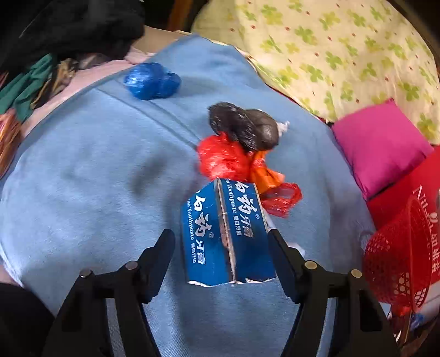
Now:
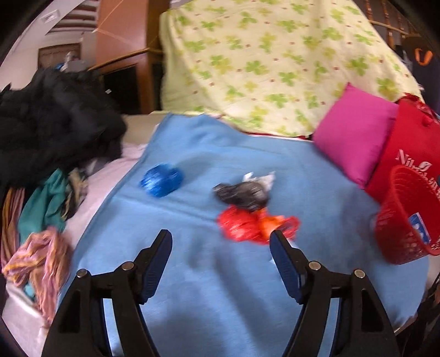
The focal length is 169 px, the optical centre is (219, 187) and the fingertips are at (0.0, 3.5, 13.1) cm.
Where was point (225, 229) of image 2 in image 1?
[202, 158]
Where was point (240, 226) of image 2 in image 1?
[224, 160]
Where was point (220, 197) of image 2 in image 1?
[213, 120]
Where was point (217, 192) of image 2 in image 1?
[213, 113]
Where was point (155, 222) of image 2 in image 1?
[120, 124]
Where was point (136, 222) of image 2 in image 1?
[99, 119]
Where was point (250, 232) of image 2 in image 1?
[233, 174]
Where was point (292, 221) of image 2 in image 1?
[293, 190]
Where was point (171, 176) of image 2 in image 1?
[163, 77]
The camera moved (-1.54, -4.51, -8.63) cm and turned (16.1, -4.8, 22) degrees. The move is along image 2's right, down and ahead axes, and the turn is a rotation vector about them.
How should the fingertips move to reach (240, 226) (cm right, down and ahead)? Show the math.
Same point in image 1: (224, 160)
Lens distortion: small
With the camera's turn undone = (224, 160) rotated by (-16.1, 4.8, -22) degrees = (236, 204)
Parallax in y = 204 - 226 = -22 px
Pixels from centre = 204 - 187 = 17 px
Depth = (focal length * move down - pixels from centre * move ahead) / parallax = (169 * (-4.51) - 17 * (-8.63)) / (-22) = (-762.19 - (-146.71)) / (-22) = -615.48 / (-22) = 28.0 cm
Right of the camera ~ 3.6 cm
Down from the camera ~ 6.6 cm
From the fingertips = (right, down, depth) - fingertips = (3.6, 6.6, 28.0) - (0.0, 3.5, 13.1) = (3.6, 3.1, 14.9) cm
Is that point where the fingertips would close? no
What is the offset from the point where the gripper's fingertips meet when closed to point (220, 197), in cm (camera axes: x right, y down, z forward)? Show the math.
Same point in image 1: (213, 120)
Lens distortion: too large to triangulate
Estimated depth ~ 33.4 cm
Right of the camera = (x - centre x) * depth / focal length = (220 - 219) * 33.4 / 169 = 0.2 cm
Down from the camera = (y - centre y) * depth / focal length = (197 - 187) * 33.4 / 169 = 2.0 cm
From the fingertips = (right, down, depth) - fingertips = (0.2, 2.0, 33.4) - (0.0, 3.5, 13.1) = (0.2, -1.5, 20.3) cm
Is that point where the fingertips would close? no
